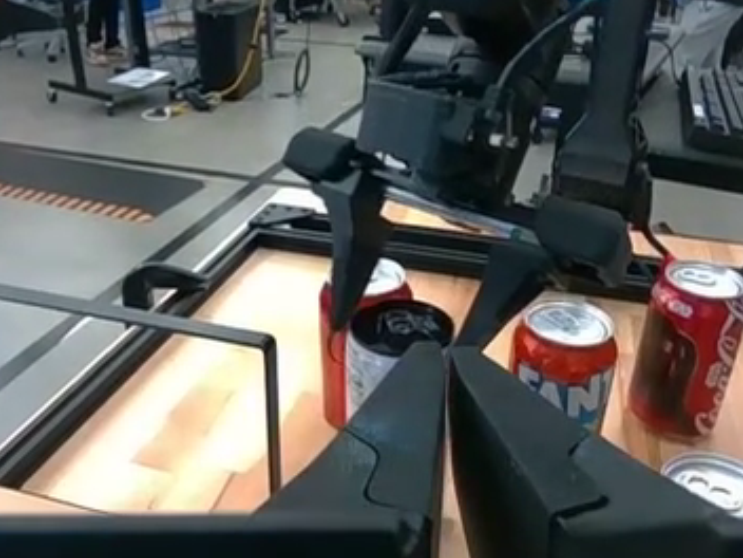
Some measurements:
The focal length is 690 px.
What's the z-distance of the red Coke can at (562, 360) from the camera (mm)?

Around 404 mm.

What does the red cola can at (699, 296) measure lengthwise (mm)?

I'd guess 128 mm.

